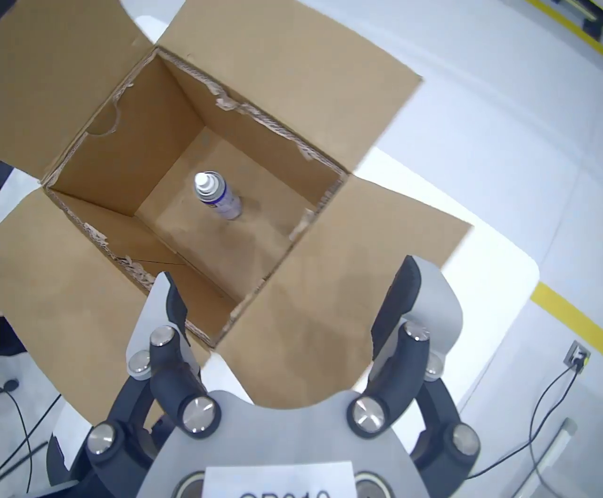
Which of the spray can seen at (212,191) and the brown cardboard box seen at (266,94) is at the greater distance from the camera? The spray can.
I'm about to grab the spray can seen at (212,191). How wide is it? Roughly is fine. About 4 centimetres.
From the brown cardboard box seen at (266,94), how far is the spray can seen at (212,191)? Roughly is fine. About 14 centimetres.
